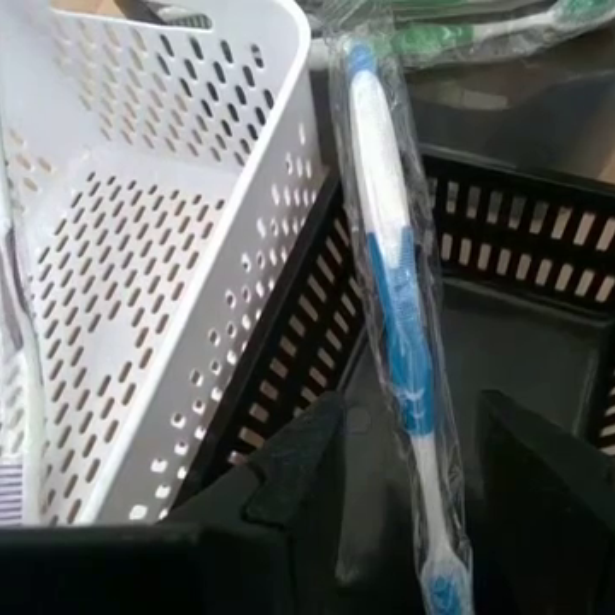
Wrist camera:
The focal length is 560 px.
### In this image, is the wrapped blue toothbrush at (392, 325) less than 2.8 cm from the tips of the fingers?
no

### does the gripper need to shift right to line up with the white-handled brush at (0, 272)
no

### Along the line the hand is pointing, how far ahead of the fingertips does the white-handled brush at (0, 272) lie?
Moving straight along its axis, the tool tip reaches the level of the white-handled brush at (0, 272) after 2.9 in.

